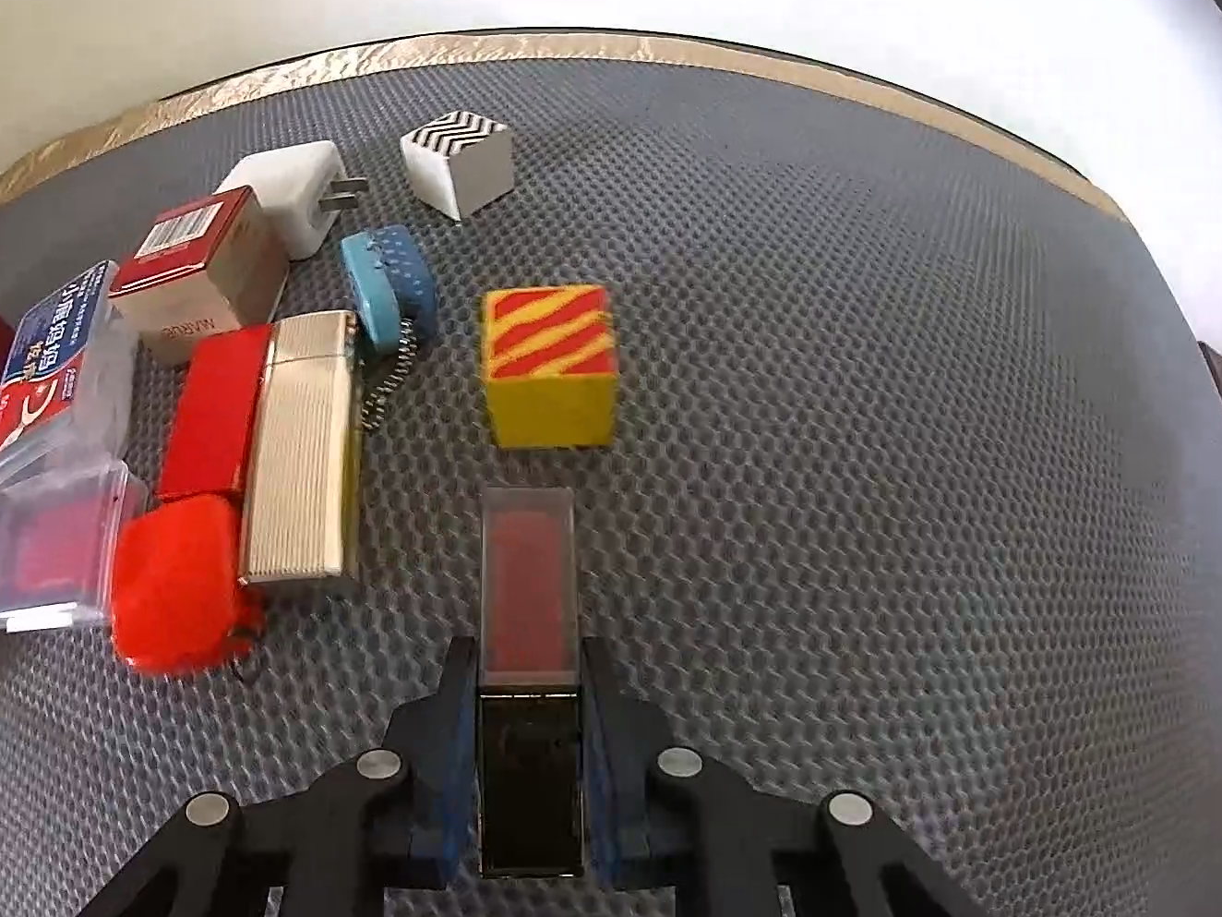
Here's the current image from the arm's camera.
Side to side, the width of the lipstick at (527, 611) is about 1.8 centimetres.
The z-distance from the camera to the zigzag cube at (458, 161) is 16.9 centimetres.
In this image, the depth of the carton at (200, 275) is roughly 13.7 centimetres.
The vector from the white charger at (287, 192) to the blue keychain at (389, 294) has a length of 7.9 centimetres.
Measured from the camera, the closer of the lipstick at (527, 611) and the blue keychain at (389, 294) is the lipstick.
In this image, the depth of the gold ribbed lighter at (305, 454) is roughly 13.5 centimetres.
